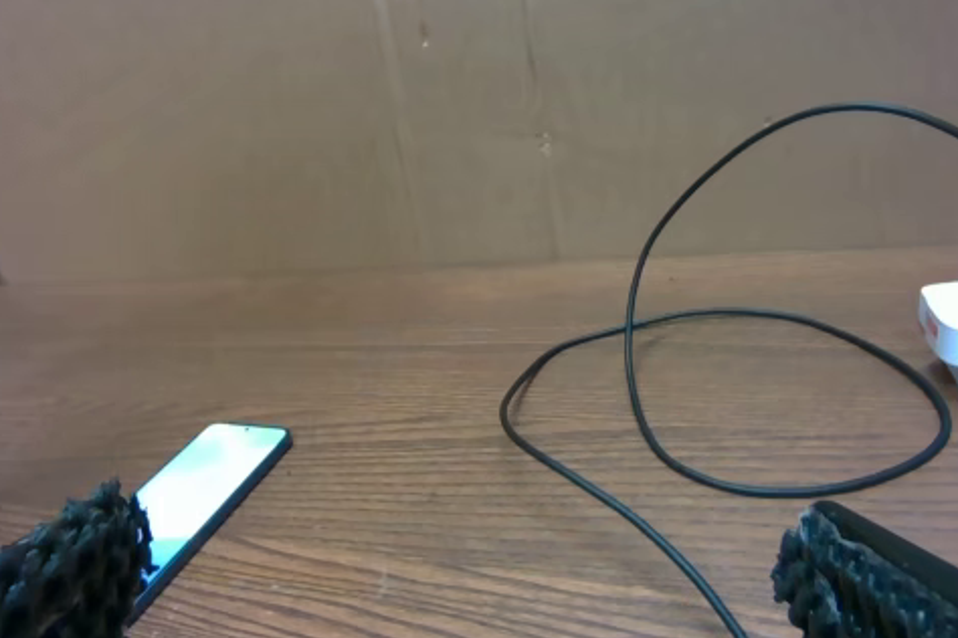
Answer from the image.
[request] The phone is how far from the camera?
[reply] Approximately 0.412 meters.
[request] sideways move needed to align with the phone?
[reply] Left: 0.179 meters.
